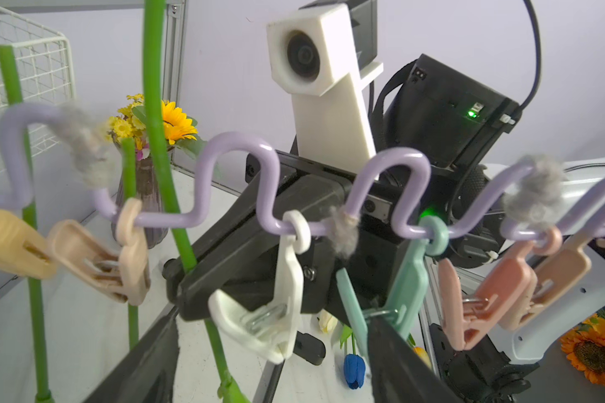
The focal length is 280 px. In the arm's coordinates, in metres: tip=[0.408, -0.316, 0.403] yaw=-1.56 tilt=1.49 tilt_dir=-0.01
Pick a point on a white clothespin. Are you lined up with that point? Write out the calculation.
White clothespin: at (263, 330)
Where the gripper would land if lowered straight down: (268, 350)
Gap right in the image ≈ -0.003 m
Gap up in the image ≈ 0.004 m
Image right, in the arm's axes = (cos(yaw), sin(yaw)) = (cos(-1.56), sin(-1.56)) = (0.011, -1.000)
Image up, in the arm's axes = (-sin(yaw), cos(yaw)) = (1.000, 0.011)
Move = gap right · image right + gap up · image up = -0.003 · (0.011, -1.000) + 0.004 · (1.000, 0.011) = (0.004, 0.003) m
Target = tip + move = (0.408, -0.316) + (0.004, 0.003) = (0.412, -0.313) m
Distance to move = √(0.004² + 0.003²) = 0.005 m
Lined up (within 0.02 m)? 0.005 < 0.02, so yes
